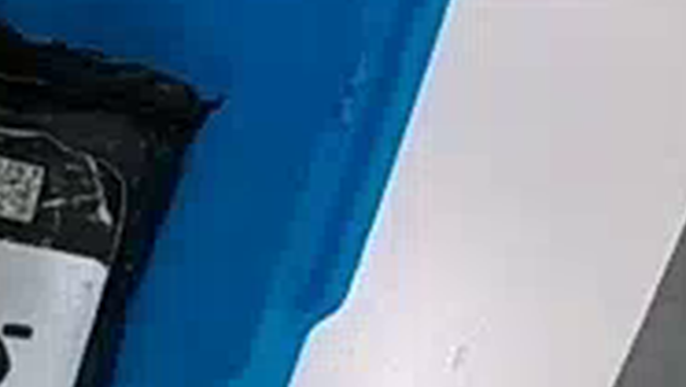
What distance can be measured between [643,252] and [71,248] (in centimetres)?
22.2

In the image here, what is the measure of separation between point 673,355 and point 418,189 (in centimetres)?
138.5

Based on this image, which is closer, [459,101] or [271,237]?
[271,237]

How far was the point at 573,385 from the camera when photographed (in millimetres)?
323

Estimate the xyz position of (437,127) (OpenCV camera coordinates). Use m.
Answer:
(0.029, -0.021, 0.260)

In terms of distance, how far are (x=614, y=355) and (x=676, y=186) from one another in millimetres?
71

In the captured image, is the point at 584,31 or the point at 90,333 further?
the point at 584,31

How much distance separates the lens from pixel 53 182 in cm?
18.4

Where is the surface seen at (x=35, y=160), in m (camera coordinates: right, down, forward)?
(-0.073, -0.008, 0.181)

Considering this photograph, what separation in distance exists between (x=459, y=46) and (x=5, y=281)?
152mm

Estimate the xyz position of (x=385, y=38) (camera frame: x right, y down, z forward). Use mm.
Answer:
(8, -32, 168)

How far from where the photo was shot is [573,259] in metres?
0.303

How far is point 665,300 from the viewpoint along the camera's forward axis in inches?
56.94

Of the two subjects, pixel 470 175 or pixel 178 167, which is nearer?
pixel 178 167

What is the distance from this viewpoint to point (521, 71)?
26.8 cm

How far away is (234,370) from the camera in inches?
7.14

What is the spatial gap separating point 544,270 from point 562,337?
3.2cm

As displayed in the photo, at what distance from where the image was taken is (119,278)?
20.4 cm

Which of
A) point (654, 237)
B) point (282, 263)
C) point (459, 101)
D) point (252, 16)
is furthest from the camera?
point (654, 237)

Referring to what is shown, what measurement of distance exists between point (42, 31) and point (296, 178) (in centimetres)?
8.0

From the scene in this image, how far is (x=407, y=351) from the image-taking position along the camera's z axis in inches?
11.12

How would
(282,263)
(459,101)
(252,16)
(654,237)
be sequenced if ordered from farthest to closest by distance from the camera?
(654,237)
(459,101)
(252,16)
(282,263)

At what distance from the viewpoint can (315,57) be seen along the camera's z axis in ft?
0.588
